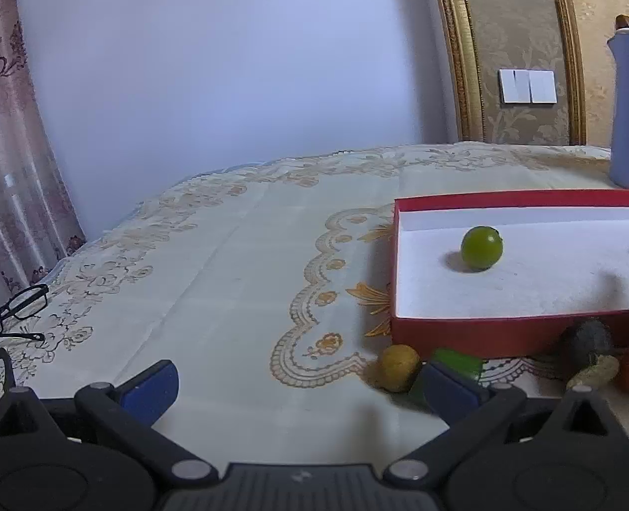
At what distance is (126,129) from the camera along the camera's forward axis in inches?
37.99

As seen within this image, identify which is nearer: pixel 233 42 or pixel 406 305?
pixel 406 305

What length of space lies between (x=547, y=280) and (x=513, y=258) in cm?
4.0

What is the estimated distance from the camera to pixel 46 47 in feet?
2.696

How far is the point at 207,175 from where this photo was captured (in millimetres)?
779

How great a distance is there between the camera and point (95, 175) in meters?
1.031

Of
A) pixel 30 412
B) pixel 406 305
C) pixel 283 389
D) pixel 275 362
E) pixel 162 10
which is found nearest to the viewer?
pixel 30 412

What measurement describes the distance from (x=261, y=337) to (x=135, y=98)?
0.969 m

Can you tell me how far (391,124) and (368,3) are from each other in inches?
13.52

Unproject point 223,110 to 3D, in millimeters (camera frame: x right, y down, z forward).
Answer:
(-247, -400, 945)

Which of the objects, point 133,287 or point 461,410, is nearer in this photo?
point 461,410

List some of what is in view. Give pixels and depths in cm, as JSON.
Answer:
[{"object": "yellow fruit", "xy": [398, 360], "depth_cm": 18.9}, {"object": "tablecloth", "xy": [211, 267], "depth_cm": 37.9}]

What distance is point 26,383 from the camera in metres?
0.242

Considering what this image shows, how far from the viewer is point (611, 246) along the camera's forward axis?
26.6cm

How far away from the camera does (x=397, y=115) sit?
936 mm

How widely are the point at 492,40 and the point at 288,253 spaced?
80.6 centimetres

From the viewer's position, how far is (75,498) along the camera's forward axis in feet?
0.140

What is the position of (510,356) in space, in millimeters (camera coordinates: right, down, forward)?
(119, 59, 195)
